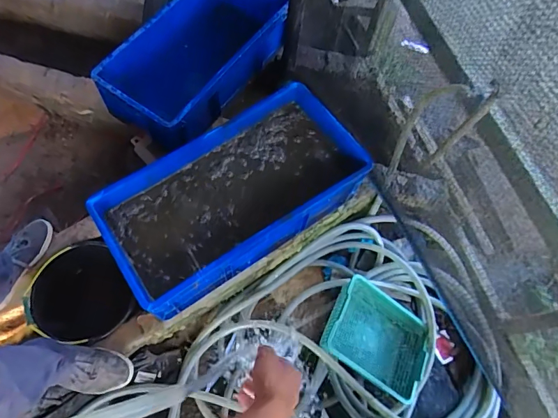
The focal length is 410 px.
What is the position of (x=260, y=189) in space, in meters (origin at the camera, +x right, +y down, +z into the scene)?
(-0.054, -0.053, 1.098)

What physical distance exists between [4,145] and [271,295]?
1149 mm

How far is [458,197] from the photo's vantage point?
4.326 feet

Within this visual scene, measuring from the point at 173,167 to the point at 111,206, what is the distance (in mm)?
196

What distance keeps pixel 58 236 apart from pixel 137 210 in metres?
0.280

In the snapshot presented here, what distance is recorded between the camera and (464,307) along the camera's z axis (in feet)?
4.308

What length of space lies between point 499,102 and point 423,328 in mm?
640

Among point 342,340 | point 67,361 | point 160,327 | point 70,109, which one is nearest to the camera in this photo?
point 67,361

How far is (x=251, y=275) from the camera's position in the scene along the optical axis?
1.167 m

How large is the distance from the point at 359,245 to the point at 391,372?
0.375 metres

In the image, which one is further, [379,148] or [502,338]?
[379,148]

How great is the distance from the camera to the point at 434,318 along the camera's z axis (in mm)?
1293

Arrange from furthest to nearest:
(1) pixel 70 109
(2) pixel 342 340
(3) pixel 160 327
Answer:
1. (1) pixel 70 109
2. (2) pixel 342 340
3. (3) pixel 160 327

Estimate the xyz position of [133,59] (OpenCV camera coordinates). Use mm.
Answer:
(-478, -489, 1271)

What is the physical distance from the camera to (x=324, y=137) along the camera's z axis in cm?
116.6

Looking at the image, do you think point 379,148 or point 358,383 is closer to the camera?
point 358,383

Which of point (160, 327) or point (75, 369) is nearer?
point (75, 369)

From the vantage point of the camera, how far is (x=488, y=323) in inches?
50.35

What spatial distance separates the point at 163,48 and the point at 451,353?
1328 mm

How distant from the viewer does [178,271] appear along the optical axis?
39.33 inches

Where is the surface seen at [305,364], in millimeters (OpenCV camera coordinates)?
(65, 420, 1132)

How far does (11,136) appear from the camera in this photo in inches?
57.05

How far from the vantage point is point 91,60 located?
5.264 ft
